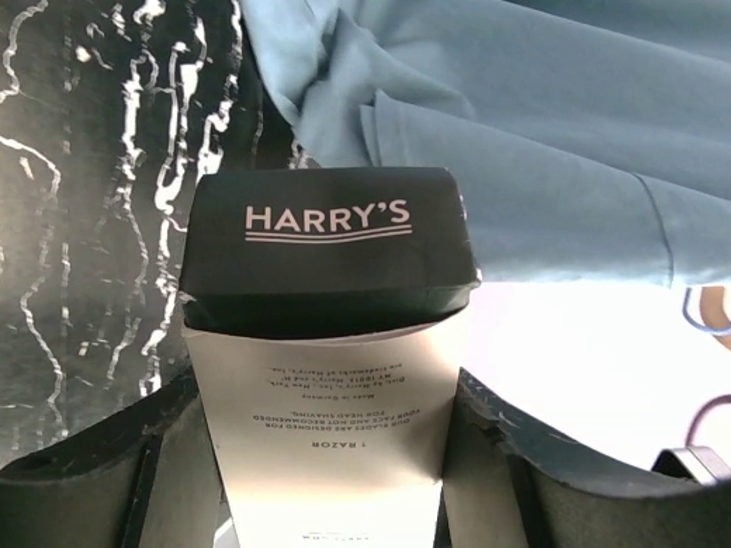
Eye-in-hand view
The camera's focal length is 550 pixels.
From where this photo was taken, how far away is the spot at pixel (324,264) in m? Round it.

0.09 m

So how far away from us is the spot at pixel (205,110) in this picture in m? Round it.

0.37 m

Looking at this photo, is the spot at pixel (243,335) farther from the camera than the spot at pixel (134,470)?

yes

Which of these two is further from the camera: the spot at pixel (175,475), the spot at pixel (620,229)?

the spot at pixel (620,229)

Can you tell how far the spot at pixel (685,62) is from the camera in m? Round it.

0.43 m

